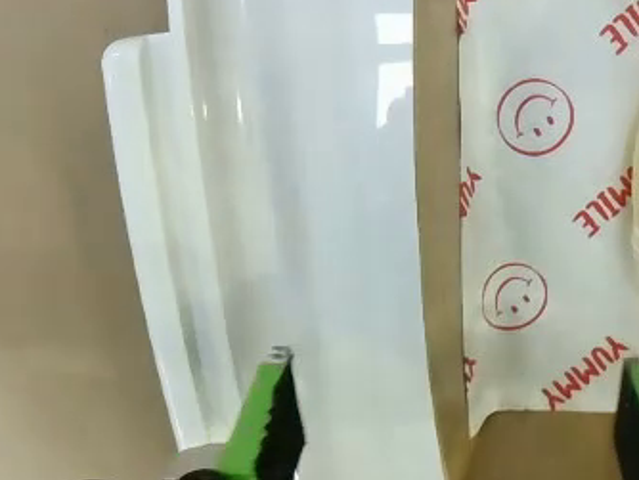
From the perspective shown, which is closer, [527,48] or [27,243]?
[527,48]

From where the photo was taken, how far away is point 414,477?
19.9cm

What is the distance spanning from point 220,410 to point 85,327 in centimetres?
6.2

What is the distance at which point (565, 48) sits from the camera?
5.89 inches

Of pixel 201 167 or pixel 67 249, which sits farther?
pixel 67 249

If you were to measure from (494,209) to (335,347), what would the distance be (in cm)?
5.8

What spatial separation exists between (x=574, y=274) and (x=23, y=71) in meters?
0.163

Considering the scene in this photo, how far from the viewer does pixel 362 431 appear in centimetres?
19.6

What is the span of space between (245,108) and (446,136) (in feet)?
0.162

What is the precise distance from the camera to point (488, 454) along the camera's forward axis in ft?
0.590

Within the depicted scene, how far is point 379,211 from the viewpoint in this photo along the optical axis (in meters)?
0.172

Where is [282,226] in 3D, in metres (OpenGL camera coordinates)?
(-0.010, 0.003, -0.178)

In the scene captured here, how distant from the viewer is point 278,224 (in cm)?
17.8

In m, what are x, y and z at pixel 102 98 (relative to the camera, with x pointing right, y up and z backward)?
(-0.061, 0.038, -0.185)

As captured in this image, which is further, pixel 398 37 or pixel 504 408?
pixel 504 408

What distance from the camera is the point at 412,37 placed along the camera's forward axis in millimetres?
156

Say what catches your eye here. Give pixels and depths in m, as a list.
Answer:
- box [444, 203]: 0.160 m
- printed paper liner [550, 220]: 0.165 m

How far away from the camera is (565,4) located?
0.146 metres
